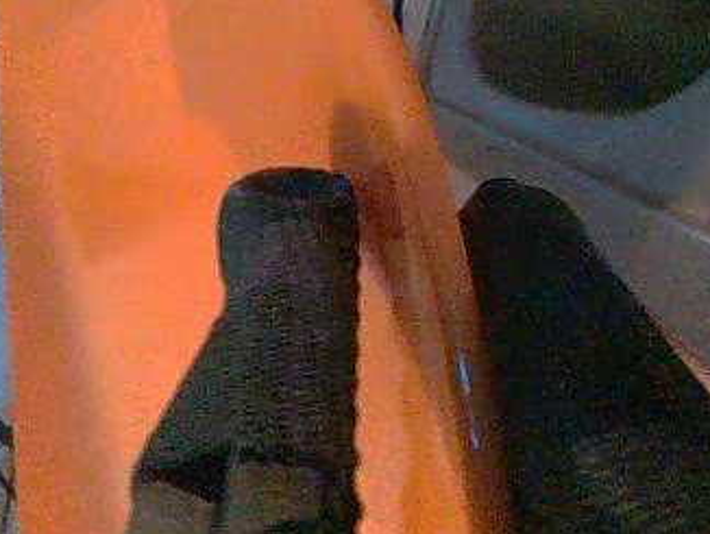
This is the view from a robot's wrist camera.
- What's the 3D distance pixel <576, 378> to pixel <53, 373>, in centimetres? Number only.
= 20.9
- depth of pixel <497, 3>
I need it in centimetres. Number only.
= 44.1
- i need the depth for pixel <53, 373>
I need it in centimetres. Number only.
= 25.0
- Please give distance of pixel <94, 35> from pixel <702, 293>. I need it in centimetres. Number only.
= 14.0
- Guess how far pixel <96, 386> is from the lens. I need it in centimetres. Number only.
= 23.7
